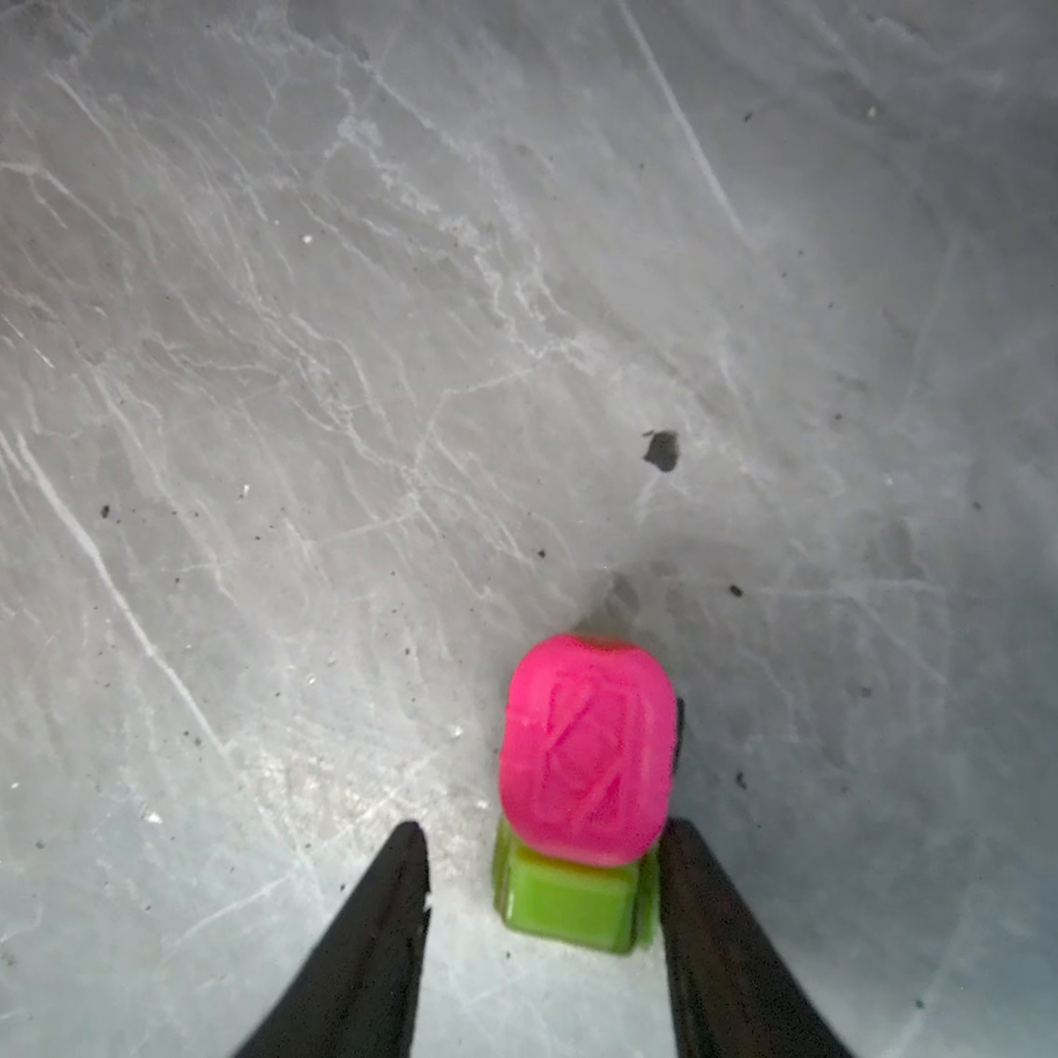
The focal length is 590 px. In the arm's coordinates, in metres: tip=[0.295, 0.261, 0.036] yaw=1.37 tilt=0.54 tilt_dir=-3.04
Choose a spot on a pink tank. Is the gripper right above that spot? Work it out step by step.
Pink tank: pixel (593, 714)
Where the gripper would land: (535, 850)
Gap right in the image: about 0.011 m
Gap up in the image: about 0.024 m
Image right, in the arm's axes = (cos(yaw), sin(yaw)) = (cos(1.37), sin(1.37)) = (0.199, 0.980)
Image up, in the arm's axes = (-sin(yaw), cos(yaw)) = (-0.980, 0.199)
Move = gap right * image right + gap up * image up = 0.011 * (0.199, 0.980) + 0.024 * (-0.980, 0.199) = (-0.021, 0.016) m
Target = tip + move = (0.295, 0.261) + (-0.021, 0.016) = (0.274, 0.277) m
Distance to move = sqrt((-0.021)^2 + 0.016^2) = 0.026 m
Lined up (within 0.02 m)? 0.026 >= 0.02, so no
